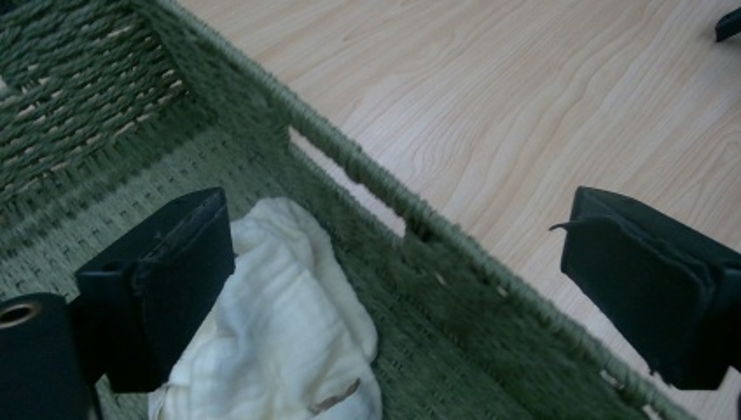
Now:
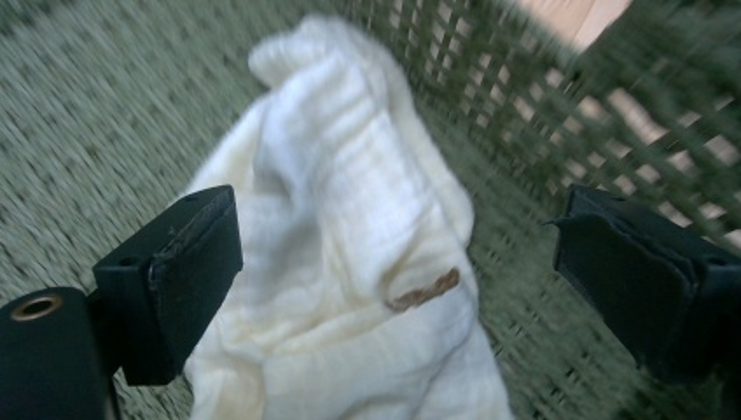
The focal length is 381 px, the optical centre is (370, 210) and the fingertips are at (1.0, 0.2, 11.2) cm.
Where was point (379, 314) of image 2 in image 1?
[303, 417]
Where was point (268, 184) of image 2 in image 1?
[225, 332]
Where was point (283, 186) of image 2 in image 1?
[234, 333]
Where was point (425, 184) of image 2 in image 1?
[336, 318]
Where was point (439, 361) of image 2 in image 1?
out of view
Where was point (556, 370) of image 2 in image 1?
out of view
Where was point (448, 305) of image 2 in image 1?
[348, 407]
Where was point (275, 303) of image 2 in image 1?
[231, 414]
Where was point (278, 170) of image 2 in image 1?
[229, 324]
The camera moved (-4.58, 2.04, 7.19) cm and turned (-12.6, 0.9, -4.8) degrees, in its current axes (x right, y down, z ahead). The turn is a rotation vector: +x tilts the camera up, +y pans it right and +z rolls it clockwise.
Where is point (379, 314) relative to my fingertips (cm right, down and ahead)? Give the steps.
In image 1: (303, 417)
Lens distortion: small
With the camera's turn undone = (303, 417) rotated by (12.6, -0.9, 4.8) degrees = (290, 313)
Parallax in x = 290 - 379 = -89 px
Pixels from centre = 290 - 370 = -80 px
Depth = (focal length × move right - pixels from centre × move ahead) / parallax = (381 × (-4.58) - (-80) × 7.19) / (-89) = (-1744.98 - (-575.2)) / (-89) = -1169.78 / (-89) = 13.1 cm
Right of the camera = (x - centre x) × depth / focal length = (379 - 370) × 13.1 / 381 = 0.3 cm
Down from the camera = (y - centre y) × depth / focal length = (314 - 210) × 13.1 / 381 = 3.6 cm
Offset = (right, down, depth) - fingertips = (0.3, 3.6, 13.1) - (1.0, 0.2, 11.2) = (-0.7, 3.4, 1.9) cm
If I closed now, would that point be between the fingertips? no
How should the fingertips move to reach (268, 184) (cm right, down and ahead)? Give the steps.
In image 1: (225, 332)
Lens distortion: small
With the camera's turn undone = (225, 332) rotated by (12.6, -0.9, 4.8) degrees = (218, 233)
Parallax in x = 218 - 268 = -50 px
Pixels from centre = 218 - 370 = -152 px
Depth = (focal length × move right - pixels from centre × move ahead) / parallax = (381 × (-4.58) - (-152) × 7.19) / (-50) = (-1744.98 - (-1092.88)) / (-50) = -652.1 / (-50) = 13.0 cm
Right of the camera = (x - centre x) × depth / focal length = (268 - 370) × 13.0 / 381 = -3.5 cm
Down from the camera = (y - centre y) × depth / focal length = (184 - 210) × 13.0 / 381 = -0.9 cm
Offset = (right, down, depth) - fingertips = (-3.5, -0.9, 13.0) - (1.0, 0.2, 11.2) = (-4.5, -1.1, 1.8) cm
If I closed now, would that point be between the fingertips? no
